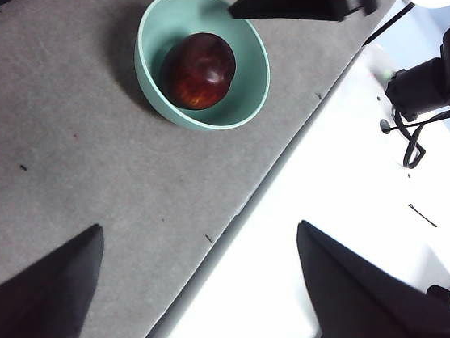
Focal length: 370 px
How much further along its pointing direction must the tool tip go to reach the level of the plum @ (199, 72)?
185 millimetres
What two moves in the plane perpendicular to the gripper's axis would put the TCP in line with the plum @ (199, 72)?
left 3 millimetres, up 23 millimetres
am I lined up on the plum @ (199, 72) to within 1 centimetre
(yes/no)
no
